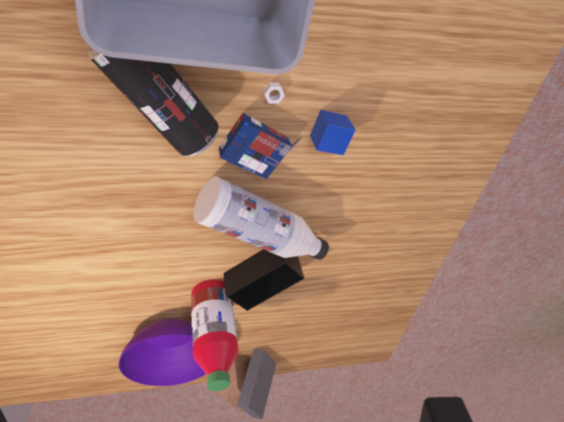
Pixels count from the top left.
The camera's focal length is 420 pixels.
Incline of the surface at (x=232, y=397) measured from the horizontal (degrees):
0 degrees
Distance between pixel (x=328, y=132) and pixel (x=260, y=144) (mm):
78 mm
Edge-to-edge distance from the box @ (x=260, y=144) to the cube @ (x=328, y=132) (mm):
26 mm
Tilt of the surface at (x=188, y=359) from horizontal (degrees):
51 degrees
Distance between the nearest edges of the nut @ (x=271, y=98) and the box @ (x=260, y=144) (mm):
28 mm
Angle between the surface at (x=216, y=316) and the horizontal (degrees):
90 degrees
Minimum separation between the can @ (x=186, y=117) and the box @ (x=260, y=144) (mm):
22 mm
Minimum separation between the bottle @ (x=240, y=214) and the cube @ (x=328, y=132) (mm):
96 mm
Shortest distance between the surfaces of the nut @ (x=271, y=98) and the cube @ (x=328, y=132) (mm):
51 mm
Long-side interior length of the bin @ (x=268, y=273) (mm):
102 mm
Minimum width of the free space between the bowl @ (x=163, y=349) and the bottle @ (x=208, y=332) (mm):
14 mm
